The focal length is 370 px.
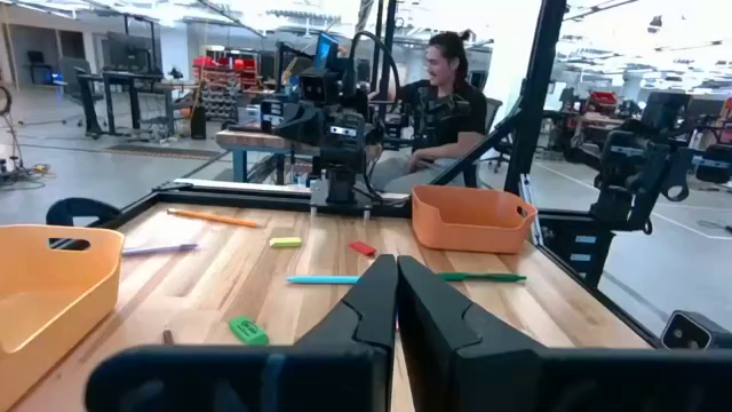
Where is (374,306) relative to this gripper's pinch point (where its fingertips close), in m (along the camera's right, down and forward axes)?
(-0.009, 0.000, -0.037)

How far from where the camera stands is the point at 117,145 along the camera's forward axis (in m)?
4.542

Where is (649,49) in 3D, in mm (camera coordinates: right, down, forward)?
(3103, -1763, 4050)

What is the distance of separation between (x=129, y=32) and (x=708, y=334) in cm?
561.1

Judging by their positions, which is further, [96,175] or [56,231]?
[96,175]

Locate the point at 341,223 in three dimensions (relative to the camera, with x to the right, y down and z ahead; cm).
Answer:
(-5.1, 2.7, 70.3)

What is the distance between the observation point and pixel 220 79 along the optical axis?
4.738 m

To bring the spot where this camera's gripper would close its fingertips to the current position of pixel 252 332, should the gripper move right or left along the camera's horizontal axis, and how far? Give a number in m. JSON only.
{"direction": "left", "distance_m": 0.128}

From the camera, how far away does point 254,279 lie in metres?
0.481

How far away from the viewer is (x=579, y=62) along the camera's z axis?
4269mm

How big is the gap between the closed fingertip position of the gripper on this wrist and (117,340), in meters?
0.365

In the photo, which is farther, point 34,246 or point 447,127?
point 447,127

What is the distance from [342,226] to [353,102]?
222 mm

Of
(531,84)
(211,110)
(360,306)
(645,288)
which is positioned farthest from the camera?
(211,110)

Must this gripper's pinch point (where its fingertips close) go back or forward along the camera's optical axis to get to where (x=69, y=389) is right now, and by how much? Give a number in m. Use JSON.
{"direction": "forward", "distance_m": 0.183}

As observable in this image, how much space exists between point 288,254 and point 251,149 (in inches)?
50.45

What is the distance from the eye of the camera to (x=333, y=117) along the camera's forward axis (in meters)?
0.613

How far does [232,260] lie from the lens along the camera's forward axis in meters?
0.527

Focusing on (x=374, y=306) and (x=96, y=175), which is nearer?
(x=374, y=306)

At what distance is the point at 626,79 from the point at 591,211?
4447mm

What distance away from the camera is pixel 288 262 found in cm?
53.4

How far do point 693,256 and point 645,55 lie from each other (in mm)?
2458

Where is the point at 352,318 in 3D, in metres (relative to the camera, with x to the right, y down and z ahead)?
(-0.003, 0.020, 0.067)

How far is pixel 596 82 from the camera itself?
4297mm

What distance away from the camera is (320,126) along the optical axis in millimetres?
618

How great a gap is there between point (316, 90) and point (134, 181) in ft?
11.551

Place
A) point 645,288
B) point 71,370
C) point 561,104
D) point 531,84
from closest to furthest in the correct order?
point 71,370, point 531,84, point 645,288, point 561,104
